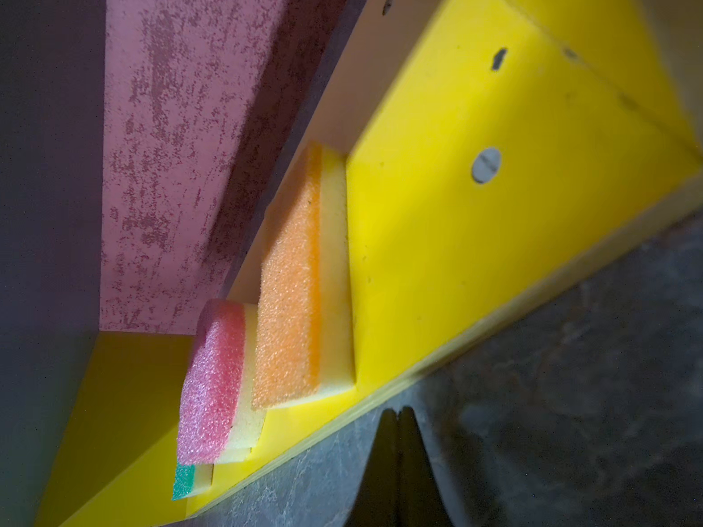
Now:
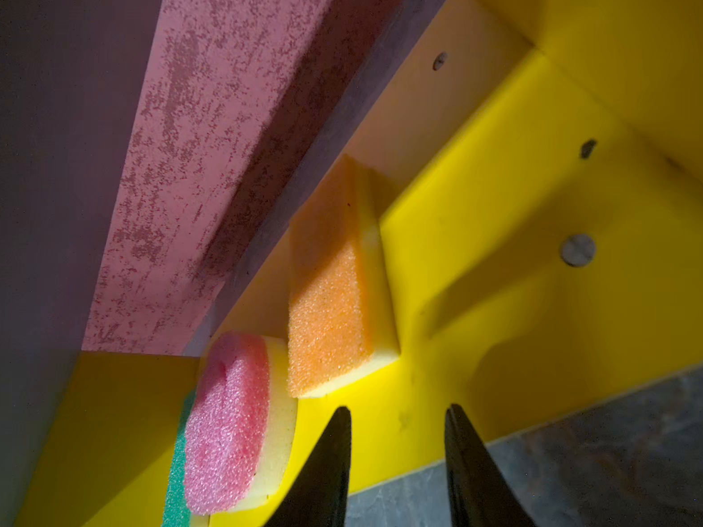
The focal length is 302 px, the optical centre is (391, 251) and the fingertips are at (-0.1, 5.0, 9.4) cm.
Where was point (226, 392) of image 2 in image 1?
[204, 352]
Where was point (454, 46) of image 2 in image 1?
out of view
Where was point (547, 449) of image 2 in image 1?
[466, 375]
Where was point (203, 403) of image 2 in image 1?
[192, 367]
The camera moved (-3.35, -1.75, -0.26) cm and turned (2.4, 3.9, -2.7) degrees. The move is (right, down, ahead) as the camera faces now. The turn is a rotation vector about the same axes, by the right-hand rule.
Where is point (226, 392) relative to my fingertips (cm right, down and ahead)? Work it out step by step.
Match in image 1: (204, 352)
Lens distortion: small
Corrected for the turn = (204, 352) rotated by (-2.4, -3.9, 2.7) degrees = (166, 361)
Disparity in x = 166 - 226 = -60 px
Pixels from centre = 166 - 391 = -225 px
Depth = (focal length × move right - pixels from centre × move ahead) / disparity = (302 × (-3.35) - (-225) × (-0.26)) / (-60) = (-1011.7 - 58.5) / (-60) = -1070.2 / (-60) = 17.8 cm
Right of the camera ≈ -9.7 cm
Down from the camera ≈ 7.8 cm
From the fingertips = (right, down, depth) - fingertips = (-9.7, 7.8, 17.8) - (-0.1, 5.0, 9.4) = (-9.6, 2.8, 8.4) cm
If I closed now, would that point be between the fingertips? no
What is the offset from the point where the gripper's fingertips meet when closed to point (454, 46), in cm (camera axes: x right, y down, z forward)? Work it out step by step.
Match in image 1: out of view, so can't triangulate
Depth ≈ 16.6 cm
Right of the camera ≈ 3.4 cm
Down from the camera ≈ -10.6 cm
From the fingertips = (right, down, depth) - fingertips = (3.4, -10.6, 16.6) - (-0.1, 5.0, 9.4) = (3.5, -15.6, 7.2) cm
If I closed now, would that point be between the fingertips? no
